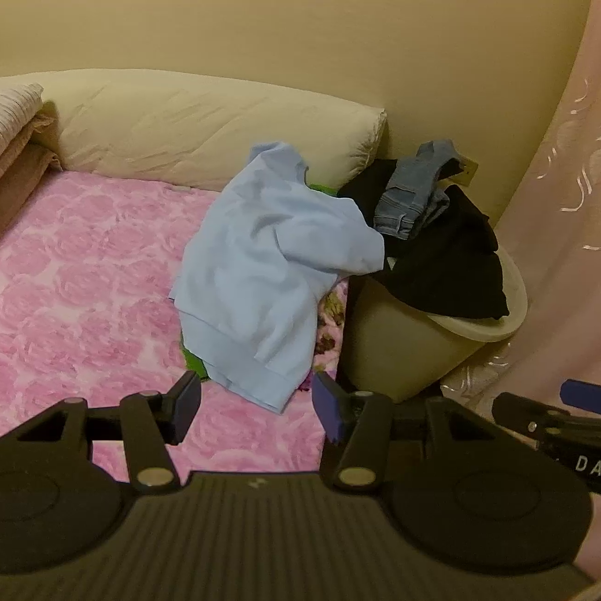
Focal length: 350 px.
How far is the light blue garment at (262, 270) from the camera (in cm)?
66.5
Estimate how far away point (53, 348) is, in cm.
56.2
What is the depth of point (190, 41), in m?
0.745
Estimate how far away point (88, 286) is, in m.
0.655
